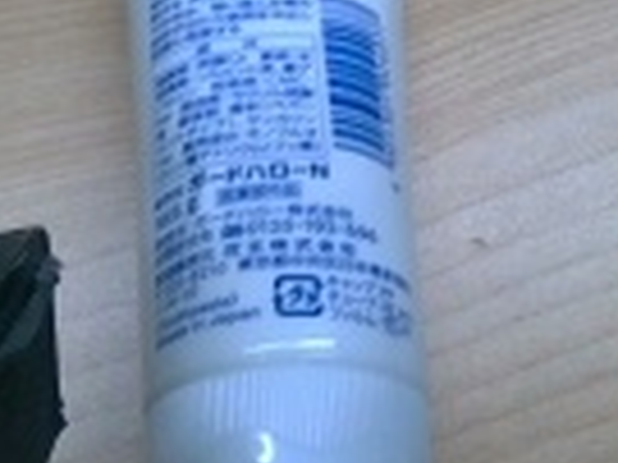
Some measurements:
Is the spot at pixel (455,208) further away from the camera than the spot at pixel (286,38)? yes
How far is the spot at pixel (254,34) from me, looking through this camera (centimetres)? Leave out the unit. 15.2
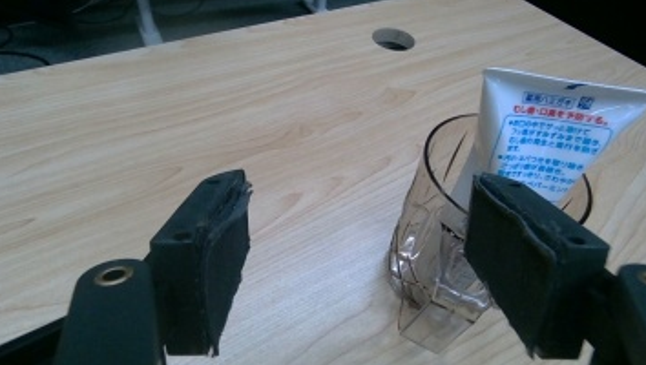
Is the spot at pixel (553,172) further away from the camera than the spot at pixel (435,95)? no
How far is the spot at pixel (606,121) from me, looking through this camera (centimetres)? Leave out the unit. 14.2
